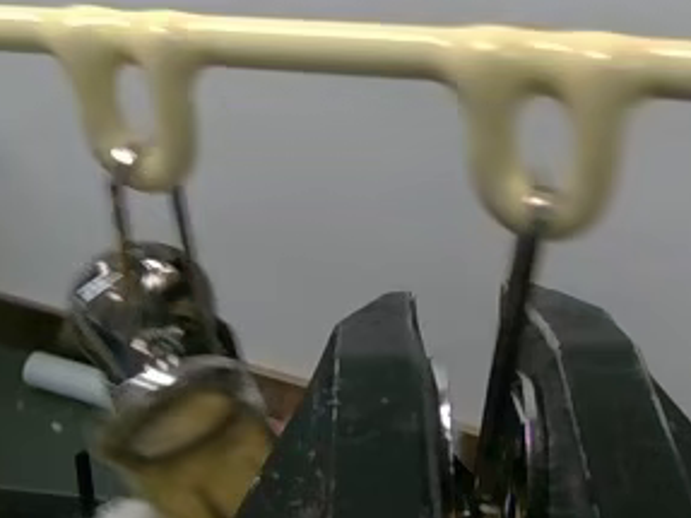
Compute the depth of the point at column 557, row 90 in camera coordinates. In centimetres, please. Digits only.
8.4
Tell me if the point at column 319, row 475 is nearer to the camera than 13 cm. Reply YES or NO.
YES
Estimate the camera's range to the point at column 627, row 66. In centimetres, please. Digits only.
8.2
